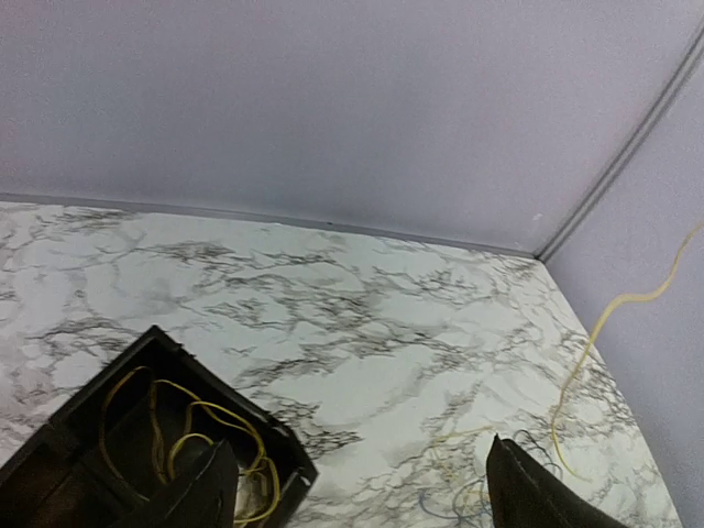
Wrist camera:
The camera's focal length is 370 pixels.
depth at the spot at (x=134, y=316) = 0.344 m
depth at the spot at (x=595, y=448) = 0.451 m
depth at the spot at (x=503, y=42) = 0.425 m
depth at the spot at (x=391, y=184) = 0.573 m
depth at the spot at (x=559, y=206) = 0.720 m
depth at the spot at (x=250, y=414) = 0.254 m
